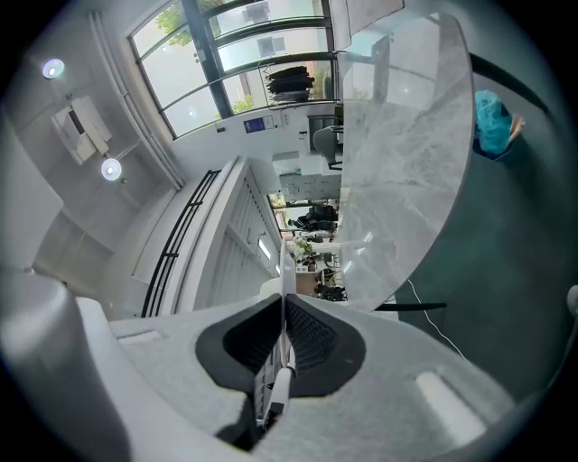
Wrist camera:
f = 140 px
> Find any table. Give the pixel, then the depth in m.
(406, 163), 0.24m
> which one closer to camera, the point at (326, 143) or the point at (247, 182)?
The point at (326, 143).
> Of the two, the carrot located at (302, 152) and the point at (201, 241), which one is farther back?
Not in view.
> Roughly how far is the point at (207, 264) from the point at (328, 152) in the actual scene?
2.29m.
